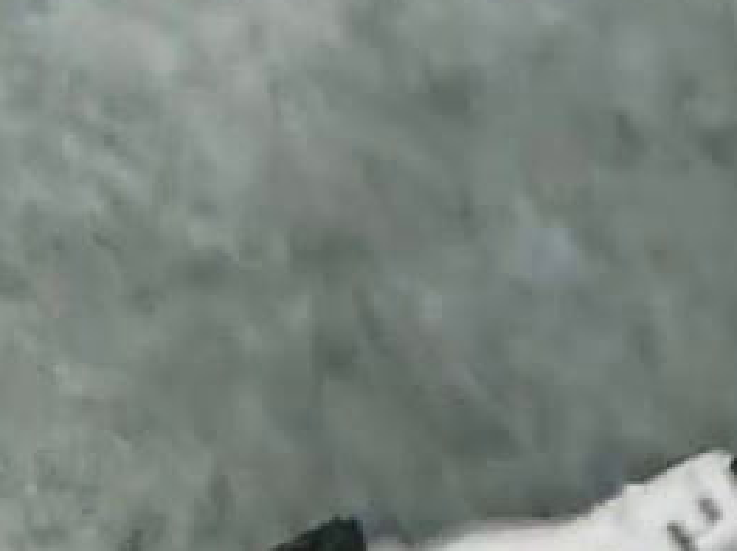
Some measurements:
Depth estimate for the spot at [26, 285], please. (in centimetres) Leave out the unit.
12.6
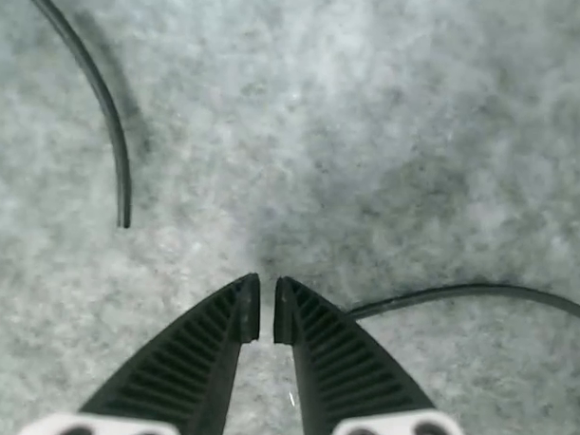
Depth estimate for the spot at [45, 191], please. (in centimetres) Leave out the unit.
11.5
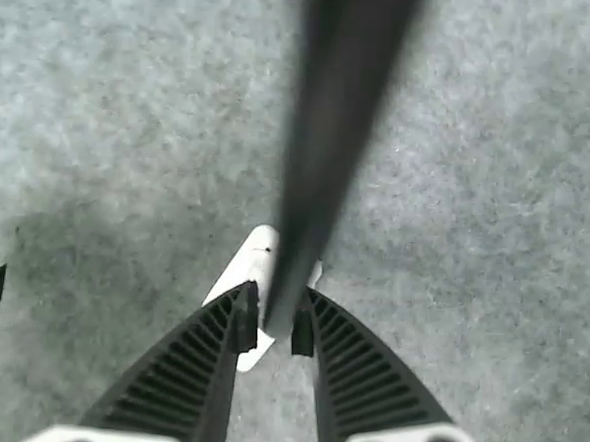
Depth estimate for the spot at [455, 198], please. (in centimetres) Leave out the unit.
17.8
